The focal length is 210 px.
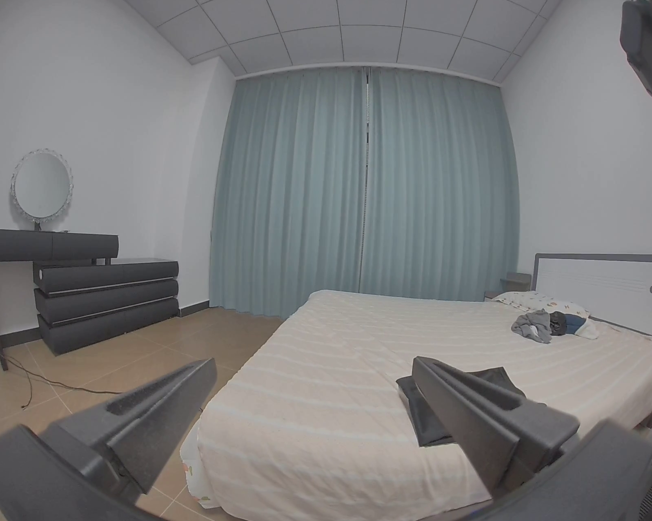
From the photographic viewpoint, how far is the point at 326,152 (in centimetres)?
199.1

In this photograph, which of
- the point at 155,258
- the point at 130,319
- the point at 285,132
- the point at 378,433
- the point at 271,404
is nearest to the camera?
the point at 378,433

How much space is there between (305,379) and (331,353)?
16.7 centimetres

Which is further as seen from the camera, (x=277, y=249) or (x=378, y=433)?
(x=277, y=249)

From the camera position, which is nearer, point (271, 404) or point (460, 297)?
point (271, 404)

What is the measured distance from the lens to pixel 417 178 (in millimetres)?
1889

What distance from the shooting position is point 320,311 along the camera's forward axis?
3.551 ft

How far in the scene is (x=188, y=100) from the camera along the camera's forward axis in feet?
5.591

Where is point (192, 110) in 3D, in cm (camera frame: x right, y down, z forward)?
(-140.7, -161.1, 170.3)

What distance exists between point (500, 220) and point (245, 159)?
2781 millimetres

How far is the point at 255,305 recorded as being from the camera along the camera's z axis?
7.060 ft

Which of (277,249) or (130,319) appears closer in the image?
(130,319)

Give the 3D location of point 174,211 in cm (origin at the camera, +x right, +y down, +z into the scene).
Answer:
(-146.9, -47.7, 174.6)

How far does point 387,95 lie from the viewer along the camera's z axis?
6.186 feet

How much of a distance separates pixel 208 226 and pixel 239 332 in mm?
1222

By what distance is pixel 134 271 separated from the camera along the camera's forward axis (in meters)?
1.283

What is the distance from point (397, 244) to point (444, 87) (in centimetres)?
193.5

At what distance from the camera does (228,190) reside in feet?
7.011

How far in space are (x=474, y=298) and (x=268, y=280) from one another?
82.82 inches

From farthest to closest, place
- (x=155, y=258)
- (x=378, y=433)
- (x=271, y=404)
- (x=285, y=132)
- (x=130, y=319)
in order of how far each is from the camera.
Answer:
(x=285, y=132), (x=155, y=258), (x=130, y=319), (x=271, y=404), (x=378, y=433)

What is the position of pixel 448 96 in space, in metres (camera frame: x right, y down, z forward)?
(1.382, -1.806, 1.798)

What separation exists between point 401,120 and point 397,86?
18.55 inches

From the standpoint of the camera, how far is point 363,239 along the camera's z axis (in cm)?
198.0
